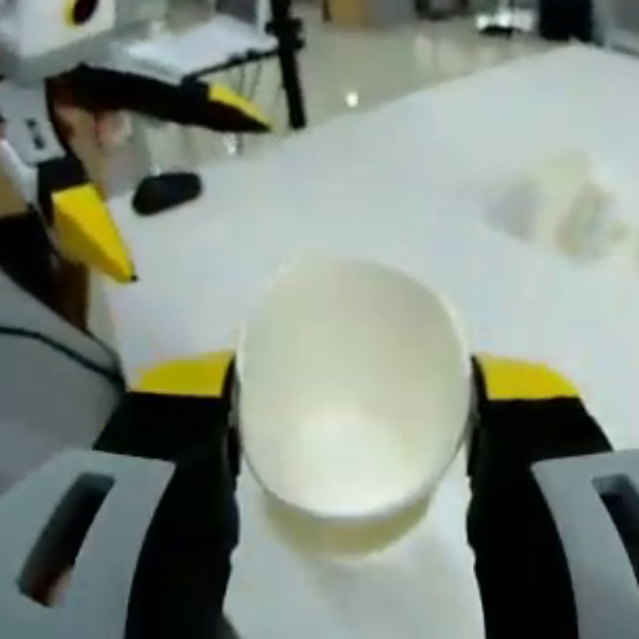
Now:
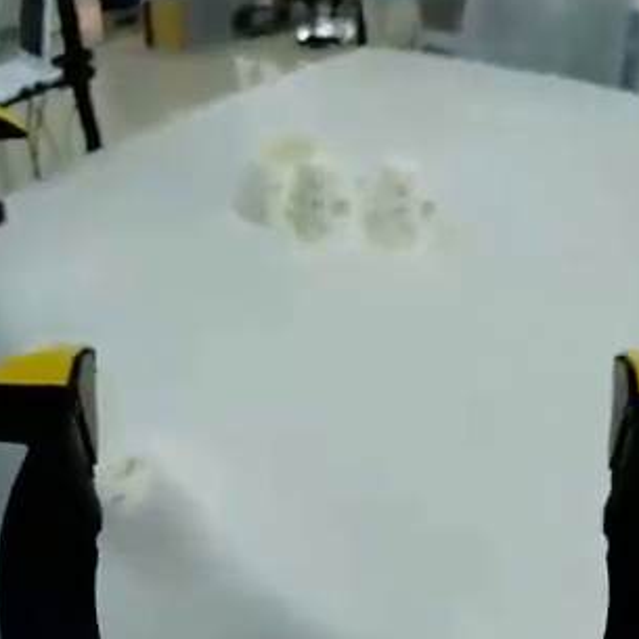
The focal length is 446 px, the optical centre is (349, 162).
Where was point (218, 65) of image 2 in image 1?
[399, 47]
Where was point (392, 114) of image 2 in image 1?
[624, 124]
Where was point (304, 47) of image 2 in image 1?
[484, 34]
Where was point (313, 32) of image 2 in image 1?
[493, 20]
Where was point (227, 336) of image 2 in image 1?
hidden
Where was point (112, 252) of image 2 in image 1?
[342, 251]
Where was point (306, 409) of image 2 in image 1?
hidden
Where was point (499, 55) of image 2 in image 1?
out of view
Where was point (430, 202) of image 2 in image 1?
out of view
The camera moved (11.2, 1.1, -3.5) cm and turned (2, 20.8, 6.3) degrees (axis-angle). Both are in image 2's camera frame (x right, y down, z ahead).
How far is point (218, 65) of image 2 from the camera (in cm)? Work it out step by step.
In image 1: (399, 47)
Lens distortion: small
With the camera's turn undone = (399, 47) rotated by (-2, -20.8, -6.3) degrees = (222, 65)
Shift in x = 222 − 218 = 4 px, too small to triangulate
Depth by eye ≈ 455.2 cm
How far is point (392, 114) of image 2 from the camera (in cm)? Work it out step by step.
In image 1: (624, 124)
Lens distortion: too large to triangulate
Depth by eye ≈ 77.3 cm
